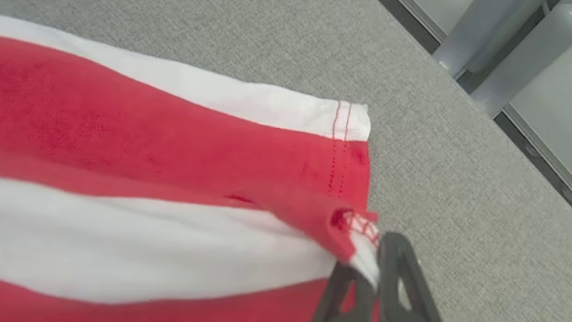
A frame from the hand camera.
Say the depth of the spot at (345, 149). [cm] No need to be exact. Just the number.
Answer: 21
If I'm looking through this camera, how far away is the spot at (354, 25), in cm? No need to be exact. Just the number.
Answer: 26
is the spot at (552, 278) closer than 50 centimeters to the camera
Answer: yes
